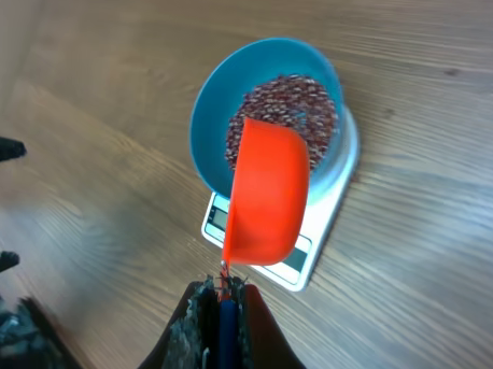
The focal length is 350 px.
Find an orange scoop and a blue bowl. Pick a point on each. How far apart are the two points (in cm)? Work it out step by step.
Orange scoop: pixel (271, 173), depth ≈ 12.6 cm
Blue bowl: pixel (271, 57), depth ≈ 36.7 cm
Difference across the image ≈ 12.5 cm
Depth difference = 36.7 - 12.6 = 24.1 cm
Total distance = √(difference across the image² + depth difference²) = √(12.5² + 24.1²) = 27.1 cm
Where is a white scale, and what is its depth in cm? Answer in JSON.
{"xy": [287, 272], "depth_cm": 38.4}
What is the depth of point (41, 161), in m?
0.734
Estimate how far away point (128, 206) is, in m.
0.566
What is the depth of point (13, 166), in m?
0.800
